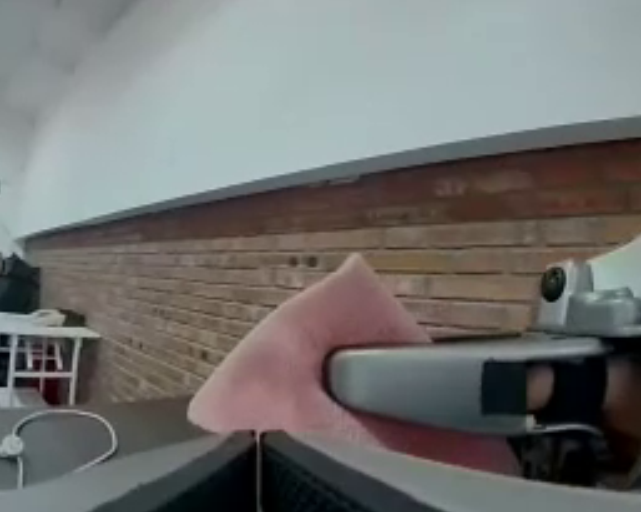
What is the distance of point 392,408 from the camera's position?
0.14 metres

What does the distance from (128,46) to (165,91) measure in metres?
0.96

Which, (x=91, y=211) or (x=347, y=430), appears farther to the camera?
(x=91, y=211)

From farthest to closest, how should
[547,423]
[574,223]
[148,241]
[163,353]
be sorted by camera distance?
1. [148,241]
2. [163,353]
3. [574,223]
4. [547,423]

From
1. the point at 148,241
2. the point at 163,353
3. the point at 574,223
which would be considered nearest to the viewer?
the point at 574,223

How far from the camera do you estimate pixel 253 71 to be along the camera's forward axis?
1.21m

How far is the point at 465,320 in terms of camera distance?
2.760 ft

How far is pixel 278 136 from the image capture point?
108.2 cm

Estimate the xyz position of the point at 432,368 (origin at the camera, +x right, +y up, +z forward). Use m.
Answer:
(0.041, -0.041, 0.136)

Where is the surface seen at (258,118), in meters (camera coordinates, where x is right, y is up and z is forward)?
(-0.190, 0.441, 1.152)

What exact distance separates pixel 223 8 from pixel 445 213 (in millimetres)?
1301

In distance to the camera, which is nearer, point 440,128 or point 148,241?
point 440,128

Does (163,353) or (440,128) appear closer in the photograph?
(440,128)

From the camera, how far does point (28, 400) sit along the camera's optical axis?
1.84m

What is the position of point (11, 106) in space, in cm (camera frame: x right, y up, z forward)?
(-384.9, 194.3, 360.2)

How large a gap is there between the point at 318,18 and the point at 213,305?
1.05 metres

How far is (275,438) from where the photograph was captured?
10.3 cm

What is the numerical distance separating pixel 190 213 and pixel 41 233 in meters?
2.51

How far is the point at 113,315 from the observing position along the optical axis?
1.90 metres

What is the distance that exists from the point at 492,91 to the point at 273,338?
2.510 ft

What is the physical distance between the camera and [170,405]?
964 millimetres

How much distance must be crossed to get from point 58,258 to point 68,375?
1397 mm

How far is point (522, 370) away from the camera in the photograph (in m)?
0.12
